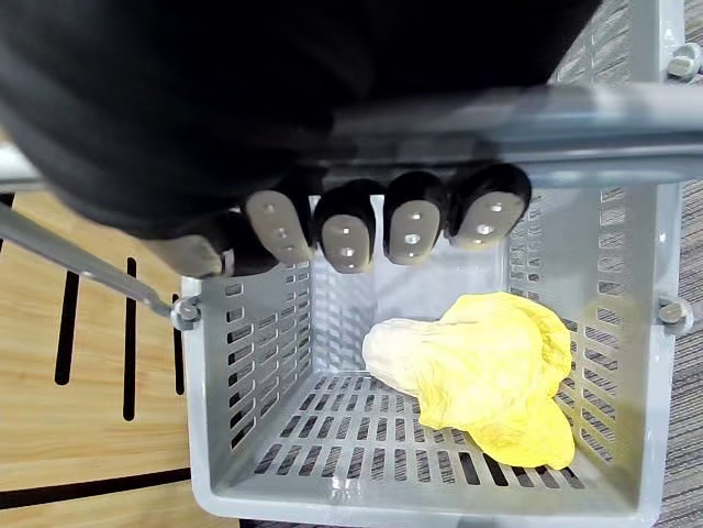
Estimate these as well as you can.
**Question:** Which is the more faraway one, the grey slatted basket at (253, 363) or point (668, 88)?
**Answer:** The grey slatted basket at (253, 363)

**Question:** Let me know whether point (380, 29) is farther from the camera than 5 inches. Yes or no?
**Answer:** No

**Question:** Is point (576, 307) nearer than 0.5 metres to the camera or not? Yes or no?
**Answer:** Yes

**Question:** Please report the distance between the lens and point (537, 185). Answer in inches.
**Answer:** 3.1 inches

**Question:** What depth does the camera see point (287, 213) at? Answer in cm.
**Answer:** 7.9 centimetres

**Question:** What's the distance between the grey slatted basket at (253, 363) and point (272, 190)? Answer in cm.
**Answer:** 21.0 centimetres

